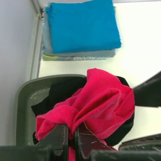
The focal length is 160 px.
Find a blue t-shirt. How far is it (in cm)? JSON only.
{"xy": [84, 24], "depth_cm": 54.2}
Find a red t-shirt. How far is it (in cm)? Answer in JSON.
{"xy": [102, 102], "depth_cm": 12.9}
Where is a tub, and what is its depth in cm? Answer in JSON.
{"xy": [21, 104], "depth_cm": 52.1}
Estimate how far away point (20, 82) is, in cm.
59.0
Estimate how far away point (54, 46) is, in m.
0.52
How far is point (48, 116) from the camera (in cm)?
12.3
